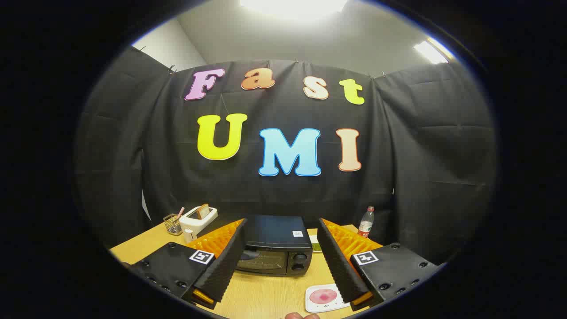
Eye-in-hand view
**What is the distance between the camera and pixel (215, 212) in millimeters? Leave out the unit.**
563

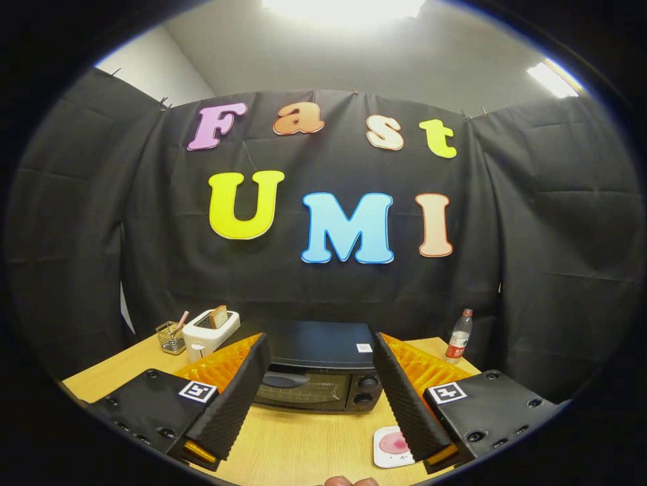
**What is the distance between the camera and the white pop-up toaster @ (209, 335) in millimeters? Leave out the unit.**
442

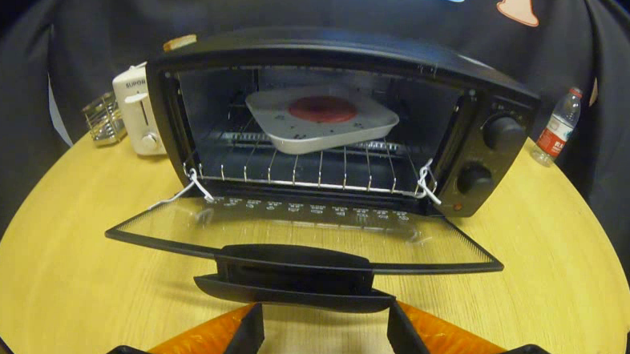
**What is the distance between the camera and pixel (523, 104) in millimeters? Leave out the unit.**
148

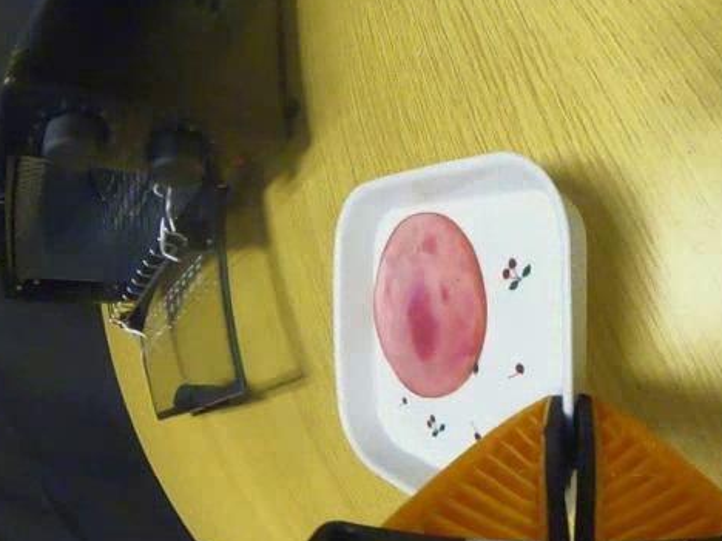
**What is the distance between the camera and the pink food slice @ (428, 304) in millimeters? Leave out the unit.**
210

